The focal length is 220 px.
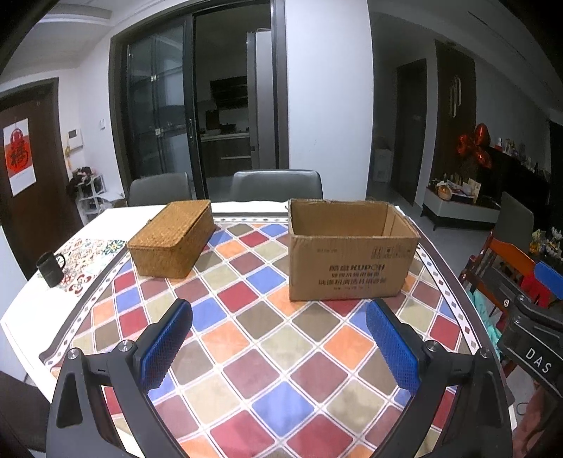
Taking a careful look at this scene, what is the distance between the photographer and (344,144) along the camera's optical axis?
1359mm

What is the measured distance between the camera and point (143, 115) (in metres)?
1.383

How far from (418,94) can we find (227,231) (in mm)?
3150

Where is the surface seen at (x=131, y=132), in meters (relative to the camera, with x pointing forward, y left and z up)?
(1.464, 1.354, 0.981)

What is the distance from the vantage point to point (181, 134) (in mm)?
1497

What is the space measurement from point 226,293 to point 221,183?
3.017m

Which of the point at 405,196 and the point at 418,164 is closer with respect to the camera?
the point at 418,164

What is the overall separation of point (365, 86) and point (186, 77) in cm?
130.6

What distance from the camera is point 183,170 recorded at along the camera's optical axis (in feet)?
5.487

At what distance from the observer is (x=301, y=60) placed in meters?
1.055

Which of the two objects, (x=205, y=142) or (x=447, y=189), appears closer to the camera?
(x=447, y=189)

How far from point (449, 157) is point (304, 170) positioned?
2.293m

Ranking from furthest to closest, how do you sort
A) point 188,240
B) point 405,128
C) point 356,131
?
point 405,128
point 356,131
point 188,240

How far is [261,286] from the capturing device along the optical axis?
449mm

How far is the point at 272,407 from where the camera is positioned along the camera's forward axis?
23.7cm

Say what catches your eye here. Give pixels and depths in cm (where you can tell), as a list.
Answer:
- closed woven wicker box [172, 241]: 43.4 cm
- black mug [51, 267]
- open brown cardboard box [349, 267]: 35.5 cm

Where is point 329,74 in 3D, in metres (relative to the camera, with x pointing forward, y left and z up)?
(1.096, -0.336, 1.085)

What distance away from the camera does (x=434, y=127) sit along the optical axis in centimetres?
178.1
